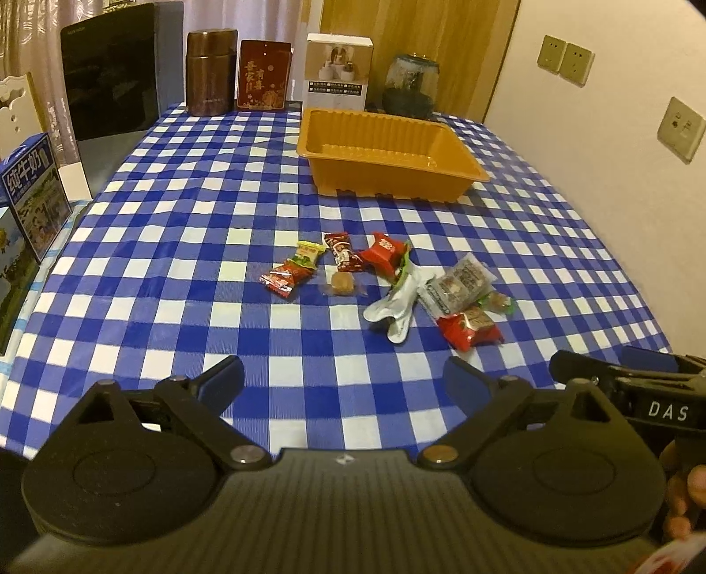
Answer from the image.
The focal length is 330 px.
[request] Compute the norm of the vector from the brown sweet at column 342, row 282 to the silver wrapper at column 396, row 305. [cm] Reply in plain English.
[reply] roughly 5.8 centimetres
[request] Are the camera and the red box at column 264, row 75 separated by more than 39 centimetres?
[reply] yes
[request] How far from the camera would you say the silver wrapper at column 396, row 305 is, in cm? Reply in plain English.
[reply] That's 30.2 centimetres.
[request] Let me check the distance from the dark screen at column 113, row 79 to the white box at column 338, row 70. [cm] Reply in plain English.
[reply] About 63.2 centimetres, straight-line.
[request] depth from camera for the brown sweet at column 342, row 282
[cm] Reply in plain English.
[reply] The brown sweet at column 342, row 282 sits about 32.1 centimetres away.
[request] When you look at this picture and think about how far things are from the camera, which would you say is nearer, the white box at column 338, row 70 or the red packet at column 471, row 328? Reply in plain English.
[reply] The red packet is closer to the camera.
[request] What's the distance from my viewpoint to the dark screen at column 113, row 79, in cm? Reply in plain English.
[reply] Roughly 60.5 centimetres from the viewpoint.
